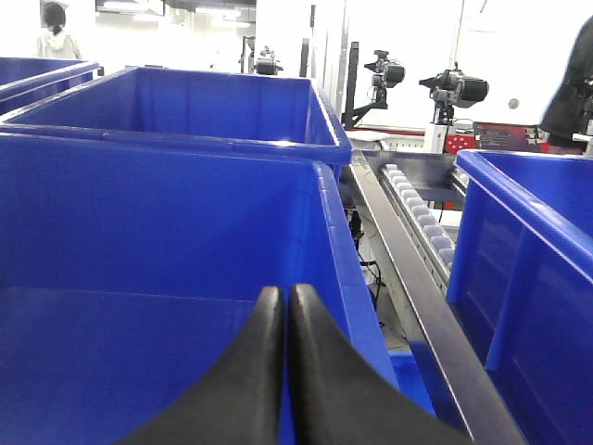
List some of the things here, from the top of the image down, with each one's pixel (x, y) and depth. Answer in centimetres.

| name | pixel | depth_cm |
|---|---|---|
| blue plastic bin | [72, 81] | 78.7 |
| blue plastic bin | [159, 108] | 87.5 |
| metal roller conveyor | [390, 192] | 87.9 |
| blue plastic bin | [126, 273] | 46.2 |
| blue plastic bin | [521, 288] | 36.9 |

